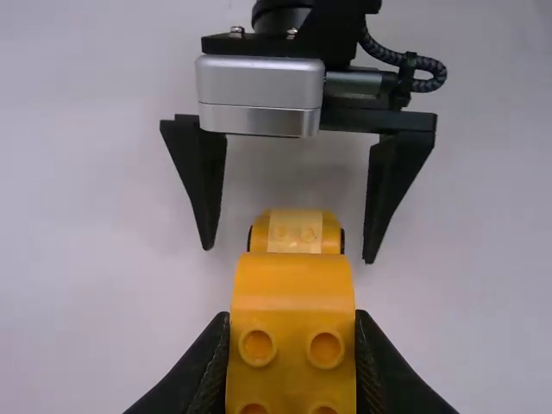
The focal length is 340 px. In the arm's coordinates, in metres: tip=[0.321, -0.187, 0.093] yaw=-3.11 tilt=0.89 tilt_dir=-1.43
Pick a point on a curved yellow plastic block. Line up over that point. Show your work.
Curved yellow plastic block: at (293, 288)
Spot straight below the gripper: (285, 332)
Offset right in the image ~ 0.003 m
Offset up in the image ~ 0.010 m
Image right, in the arm's axes = (cos(yaw), sin(yaw)) = (cos(-3.11), sin(-3.11)) = (-1.000, -0.032)
Image up, in the arm's axes = (-sin(yaw), cos(yaw)) = (0.032, -1.000)
Move = offset right * image right + offset up * image up = 0.003 * (-1.000, -0.032) + 0.010 * (0.032, -1.000) = (-0.003, -0.010) m
Target = tip + move = (0.321, -0.187) + (-0.003, -0.010) = (0.318, -0.197) m
Length of the move = sqrt((-0.003)**2 + (-0.010)**2) = 0.010 m
Already lined up (within 0.02 m)? 0.010 < 0.02, so yes
